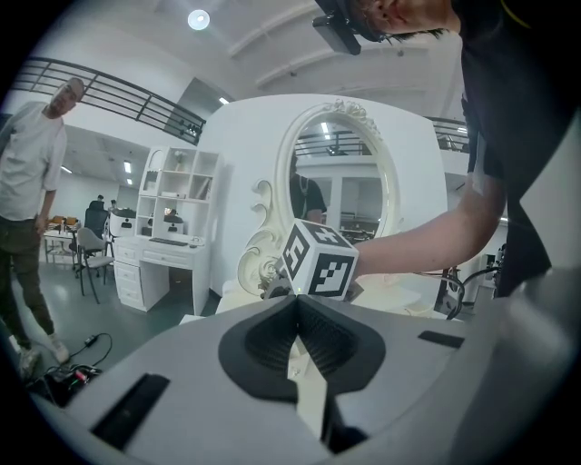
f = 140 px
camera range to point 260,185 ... 33 centimeters.
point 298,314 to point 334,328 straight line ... 4 centimeters.
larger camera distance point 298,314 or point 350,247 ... Point 350,247.
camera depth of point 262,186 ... 33 centimeters.
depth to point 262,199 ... 34 centimeters.
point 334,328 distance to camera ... 6 centimeters.
